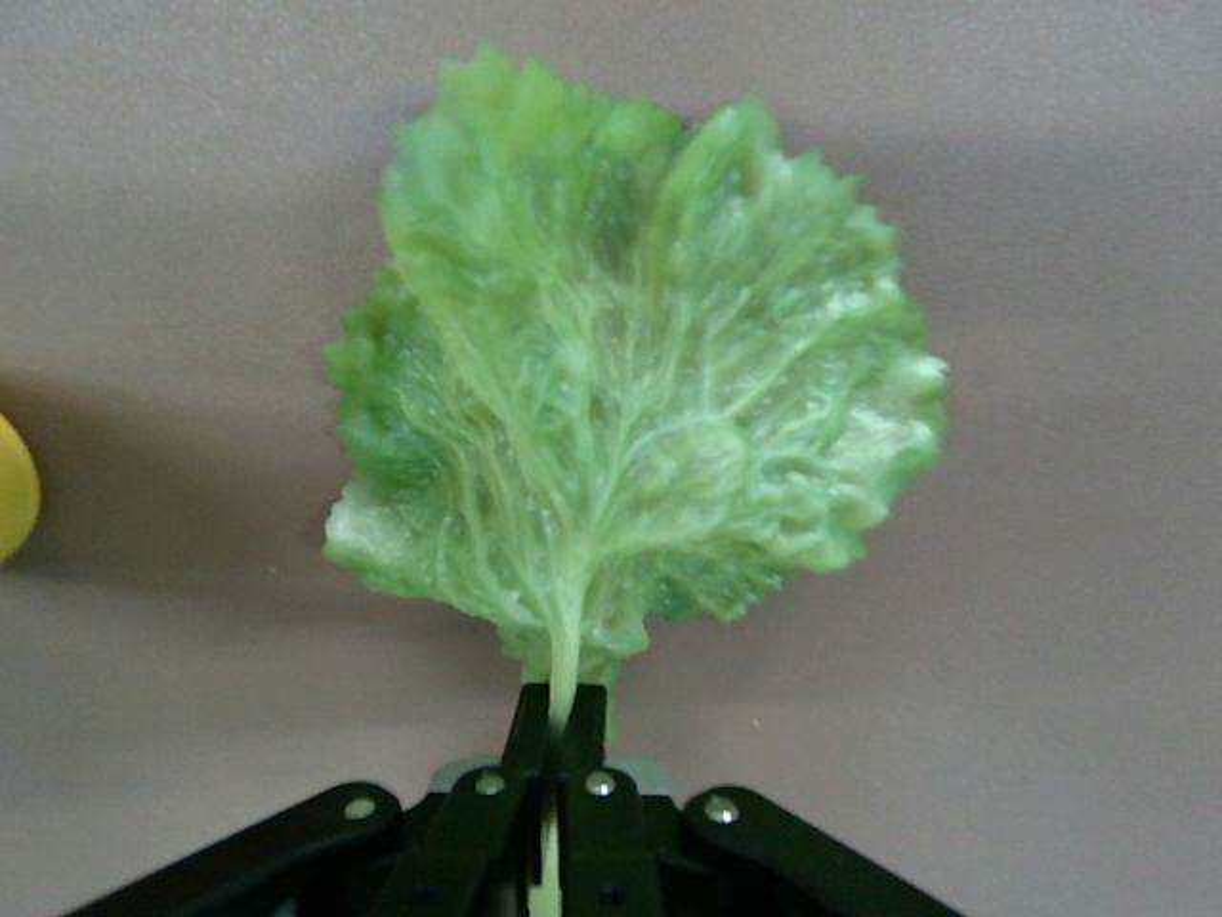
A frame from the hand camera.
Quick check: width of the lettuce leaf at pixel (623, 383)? 105 millimetres
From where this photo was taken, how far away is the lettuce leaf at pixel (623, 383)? 129 millimetres
